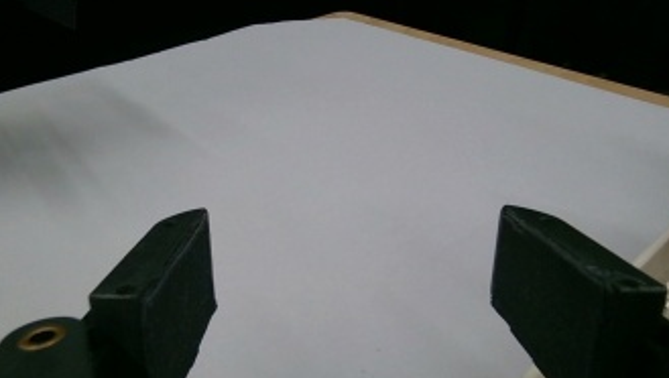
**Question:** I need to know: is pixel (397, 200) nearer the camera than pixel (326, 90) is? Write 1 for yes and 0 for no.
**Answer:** 1

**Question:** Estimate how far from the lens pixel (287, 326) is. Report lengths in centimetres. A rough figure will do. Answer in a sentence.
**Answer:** From the lens, pixel (287, 326) is about 22 cm away.

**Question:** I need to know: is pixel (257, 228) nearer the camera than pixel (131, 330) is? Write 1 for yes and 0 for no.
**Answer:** 0

